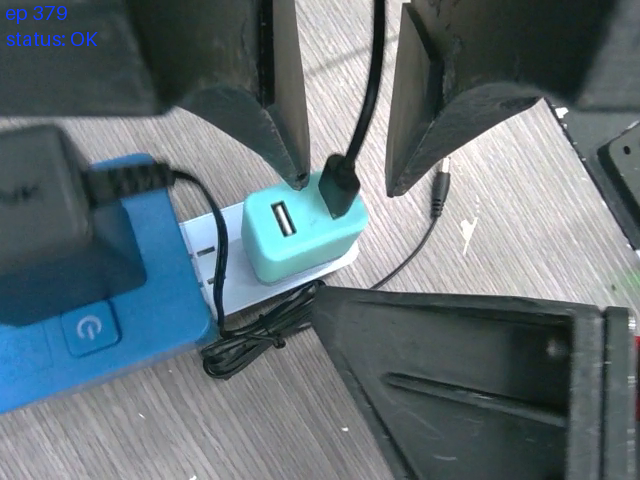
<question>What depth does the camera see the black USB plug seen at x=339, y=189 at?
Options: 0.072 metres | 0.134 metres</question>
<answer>0.134 metres</answer>
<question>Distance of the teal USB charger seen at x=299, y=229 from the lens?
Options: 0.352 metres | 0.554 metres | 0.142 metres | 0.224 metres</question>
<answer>0.142 metres</answer>
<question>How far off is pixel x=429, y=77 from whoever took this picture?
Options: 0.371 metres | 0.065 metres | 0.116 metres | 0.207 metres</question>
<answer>0.065 metres</answer>
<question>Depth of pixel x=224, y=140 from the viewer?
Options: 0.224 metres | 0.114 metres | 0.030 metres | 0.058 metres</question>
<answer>0.224 metres</answer>
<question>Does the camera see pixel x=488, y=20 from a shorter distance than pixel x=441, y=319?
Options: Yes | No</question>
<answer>Yes</answer>
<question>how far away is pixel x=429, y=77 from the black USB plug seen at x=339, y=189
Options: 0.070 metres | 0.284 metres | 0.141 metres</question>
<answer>0.070 metres</answer>
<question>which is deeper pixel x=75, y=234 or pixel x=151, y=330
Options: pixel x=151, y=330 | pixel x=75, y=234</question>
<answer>pixel x=151, y=330</answer>
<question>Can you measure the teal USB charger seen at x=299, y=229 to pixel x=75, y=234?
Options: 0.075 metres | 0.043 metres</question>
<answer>0.075 metres</answer>
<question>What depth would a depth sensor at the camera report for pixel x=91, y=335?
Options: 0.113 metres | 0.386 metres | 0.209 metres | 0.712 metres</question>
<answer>0.113 metres</answer>
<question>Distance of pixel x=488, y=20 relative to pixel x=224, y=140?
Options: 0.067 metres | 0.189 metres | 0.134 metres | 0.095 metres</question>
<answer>0.189 metres</answer>
